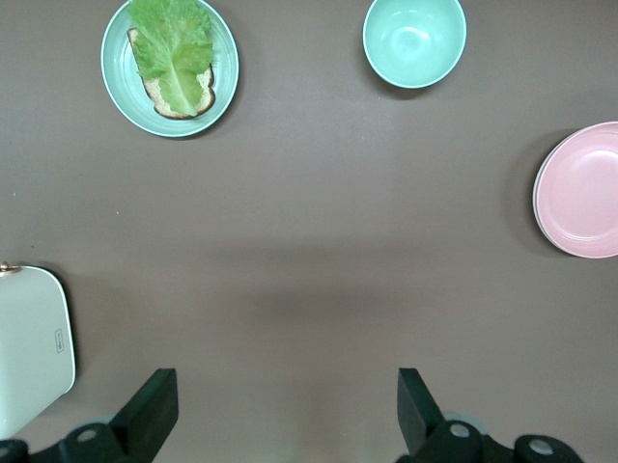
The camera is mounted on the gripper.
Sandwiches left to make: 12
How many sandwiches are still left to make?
12 sandwiches
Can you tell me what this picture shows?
It shows a grey-brown tabletop seen from above, with bread and lettuce on a plate, an empty bowl, a pink plate, a pale rounded appliance-like object at the left, and two black gripper fingers at the bottom.
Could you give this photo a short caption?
A robot gripper hovers over a table set with pastel dishes and a simple sandwich in the making.
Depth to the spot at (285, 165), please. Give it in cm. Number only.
57.2
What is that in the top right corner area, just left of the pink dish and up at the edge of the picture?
It's an empty mint-green bowl.
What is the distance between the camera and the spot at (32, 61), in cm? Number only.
55.9
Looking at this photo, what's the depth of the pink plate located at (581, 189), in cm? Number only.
55.2
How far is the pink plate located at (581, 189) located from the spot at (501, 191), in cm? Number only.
11.3
